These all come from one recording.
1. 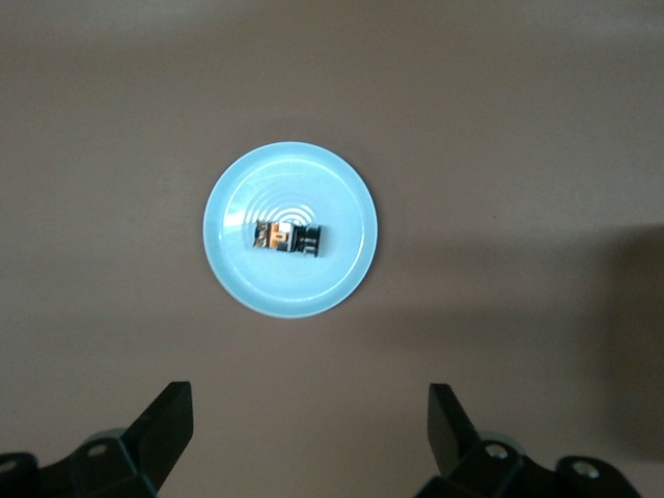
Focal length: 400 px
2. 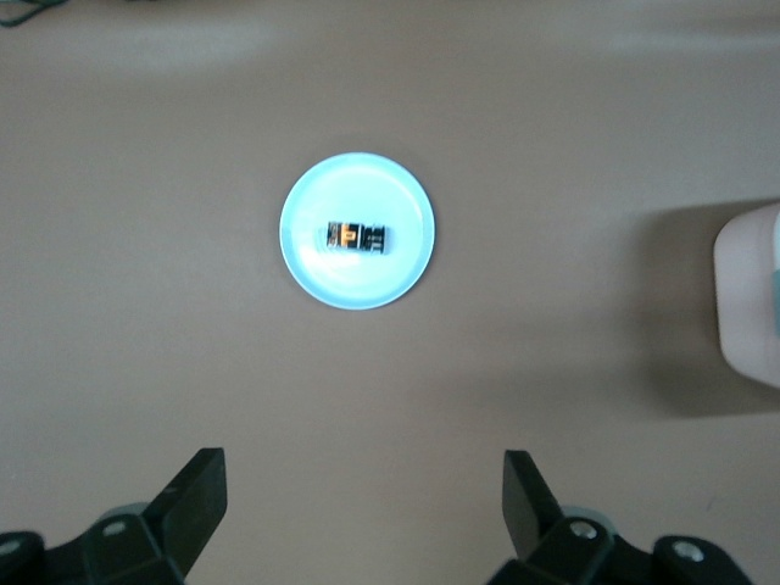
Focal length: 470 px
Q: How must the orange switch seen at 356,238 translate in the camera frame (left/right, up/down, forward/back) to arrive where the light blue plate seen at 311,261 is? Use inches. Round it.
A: left 2 inches, down 1 inch and forward 1 inch
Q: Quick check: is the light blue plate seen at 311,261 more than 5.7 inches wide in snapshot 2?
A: yes
